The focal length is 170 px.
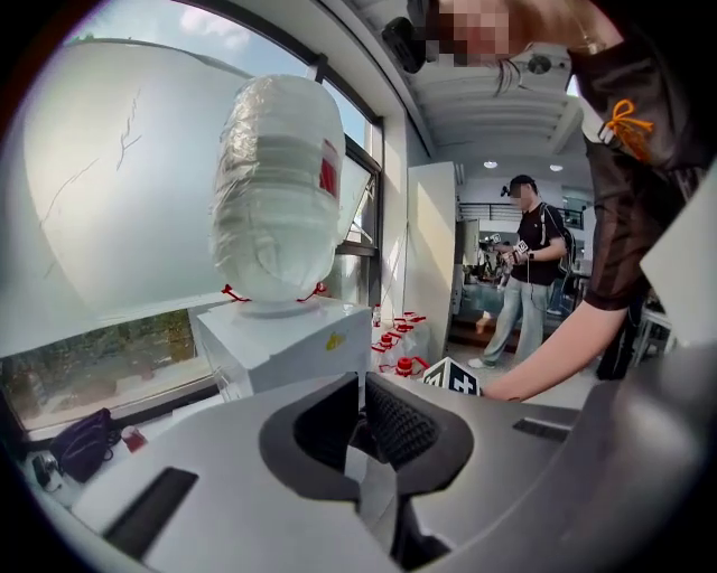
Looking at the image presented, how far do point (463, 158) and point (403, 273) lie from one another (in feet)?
7.243

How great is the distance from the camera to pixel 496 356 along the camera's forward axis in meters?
1.389

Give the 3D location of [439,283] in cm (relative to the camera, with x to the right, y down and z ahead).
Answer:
(66.3, -5.3, 137.5)

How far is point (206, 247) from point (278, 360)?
73.1 cm

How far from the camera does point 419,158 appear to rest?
5.588ft

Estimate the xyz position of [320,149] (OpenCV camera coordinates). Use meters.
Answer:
(-0.071, -0.242, 0.238)

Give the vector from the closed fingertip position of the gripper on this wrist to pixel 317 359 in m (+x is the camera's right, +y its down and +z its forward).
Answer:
(-0.074, 0.052, 0.129)

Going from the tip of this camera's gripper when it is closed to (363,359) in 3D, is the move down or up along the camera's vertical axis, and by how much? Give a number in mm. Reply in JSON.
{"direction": "down", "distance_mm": 114}

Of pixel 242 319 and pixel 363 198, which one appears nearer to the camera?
pixel 242 319

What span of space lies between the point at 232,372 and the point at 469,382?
32.8cm

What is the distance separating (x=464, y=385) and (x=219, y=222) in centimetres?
41.5

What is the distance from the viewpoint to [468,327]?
6.604ft

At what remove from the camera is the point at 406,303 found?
5.115 ft

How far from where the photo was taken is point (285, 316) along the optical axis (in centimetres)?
27.7

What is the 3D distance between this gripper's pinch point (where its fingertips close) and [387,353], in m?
0.857

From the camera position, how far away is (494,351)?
4.588ft

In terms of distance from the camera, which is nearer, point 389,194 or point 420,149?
point 389,194

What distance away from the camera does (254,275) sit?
224mm

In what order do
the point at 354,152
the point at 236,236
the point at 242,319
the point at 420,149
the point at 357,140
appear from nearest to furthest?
1. the point at 236,236
2. the point at 242,319
3. the point at 354,152
4. the point at 357,140
5. the point at 420,149

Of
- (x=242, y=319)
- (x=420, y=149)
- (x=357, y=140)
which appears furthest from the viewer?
(x=420, y=149)

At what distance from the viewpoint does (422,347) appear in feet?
4.261

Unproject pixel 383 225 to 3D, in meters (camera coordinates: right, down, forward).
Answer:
(0.207, -0.616, 1.552)

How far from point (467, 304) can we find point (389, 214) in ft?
6.863

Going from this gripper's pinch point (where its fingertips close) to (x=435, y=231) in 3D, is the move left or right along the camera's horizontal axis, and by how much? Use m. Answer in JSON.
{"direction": "right", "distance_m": 0.609}

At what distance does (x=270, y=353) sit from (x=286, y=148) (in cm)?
28.9

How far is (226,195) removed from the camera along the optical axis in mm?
190

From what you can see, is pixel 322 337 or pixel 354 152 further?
pixel 354 152
